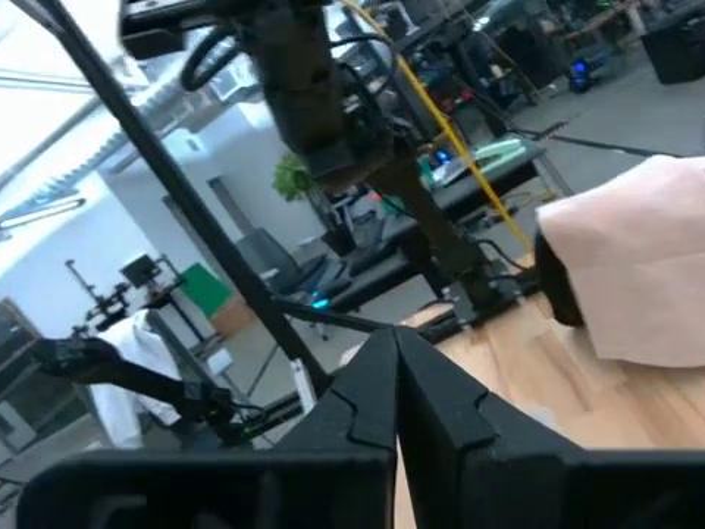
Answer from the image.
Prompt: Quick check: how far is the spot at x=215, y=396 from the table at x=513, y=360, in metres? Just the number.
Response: 0.593

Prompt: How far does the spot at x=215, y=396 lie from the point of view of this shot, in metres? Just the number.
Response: 0.967

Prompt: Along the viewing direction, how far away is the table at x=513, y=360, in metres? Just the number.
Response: 0.708

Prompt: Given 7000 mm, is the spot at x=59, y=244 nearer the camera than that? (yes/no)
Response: yes

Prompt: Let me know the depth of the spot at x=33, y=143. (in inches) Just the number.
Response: 191.5

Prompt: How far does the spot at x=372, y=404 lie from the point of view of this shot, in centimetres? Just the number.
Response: 7.0

